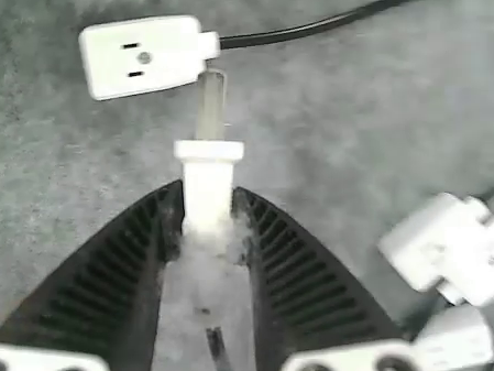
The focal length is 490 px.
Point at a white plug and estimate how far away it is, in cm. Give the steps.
Pixel: (131, 57)
Edge pixels: (84, 65), (218, 42)
Apparent size = √((218 − 84)² + (65 − 42)²) = 136 px
True size ≈ 5.7 cm
Depth = focal length × true size ÷ apparent size = 490 × 5.7 ÷ 136 = 20.5 cm
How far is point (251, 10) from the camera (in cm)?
22.4
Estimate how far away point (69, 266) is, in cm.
9.5
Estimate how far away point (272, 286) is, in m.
0.10
